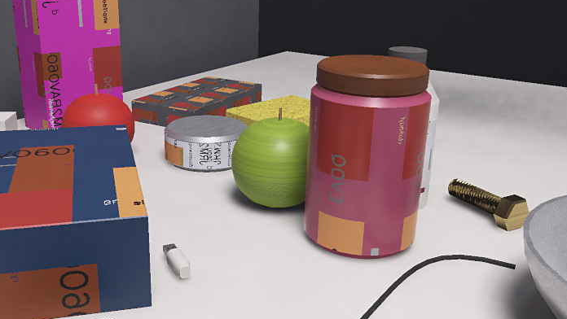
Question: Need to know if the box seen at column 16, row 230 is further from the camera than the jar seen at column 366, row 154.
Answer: No

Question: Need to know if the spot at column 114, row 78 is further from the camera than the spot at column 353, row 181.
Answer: Yes

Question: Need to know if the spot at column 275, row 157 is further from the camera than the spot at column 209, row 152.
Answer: No

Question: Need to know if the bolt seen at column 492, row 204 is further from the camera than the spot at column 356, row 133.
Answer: Yes

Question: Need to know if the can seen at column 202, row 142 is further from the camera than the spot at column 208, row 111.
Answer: No

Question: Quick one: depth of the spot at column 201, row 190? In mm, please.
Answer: Depth: 542 mm.

